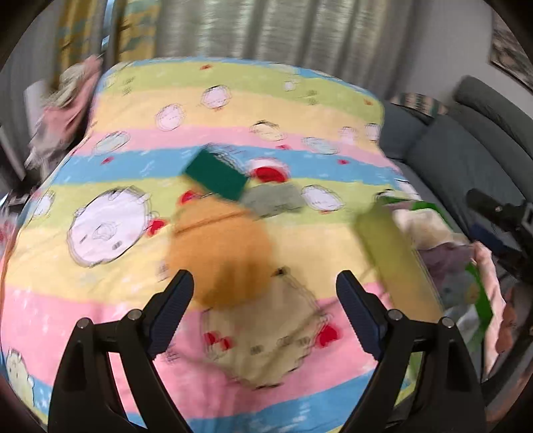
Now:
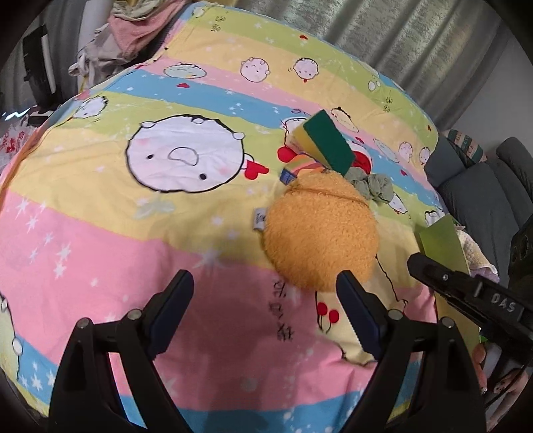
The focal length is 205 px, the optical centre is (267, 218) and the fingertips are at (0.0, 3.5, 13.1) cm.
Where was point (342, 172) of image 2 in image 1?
[235, 197]
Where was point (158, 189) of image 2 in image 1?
[91, 263]
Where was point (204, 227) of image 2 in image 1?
[117, 287]
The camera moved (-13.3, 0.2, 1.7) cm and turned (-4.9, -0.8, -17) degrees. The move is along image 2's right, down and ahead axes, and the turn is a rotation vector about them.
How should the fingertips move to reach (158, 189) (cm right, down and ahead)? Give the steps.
In image 1: (91, 263)
Lens distortion: too large to triangulate
Estimated depth ≈ 17.7 cm
Right of the camera ≈ -10.5 cm
Down from the camera ≈ -2.8 cm
Offset = (right, down, depth) − fingertips = (-10.5, -2.8, 17.7) − (0.0, 3.5, 13.1) = (-10.5, -6.3, 4.6) cm
Would the fingertips close on that exact spot? no
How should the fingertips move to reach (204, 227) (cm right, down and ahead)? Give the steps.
In image 1: (117, 287)
Lens distortion: too large to triangulate
Estimated depth ≈ 17.4 cm
Right of the camera ≈ -5.5 cm
Down from the camera ≈ 0.8 cm
Offset = (right, down, depth) − fingertips = (-5.5, 0.8, 17.4) − (0.0, 3.5, 13.1) = (-5.5, -2.7, 4.3) cm
Would the fingertips close on that exact spot? no
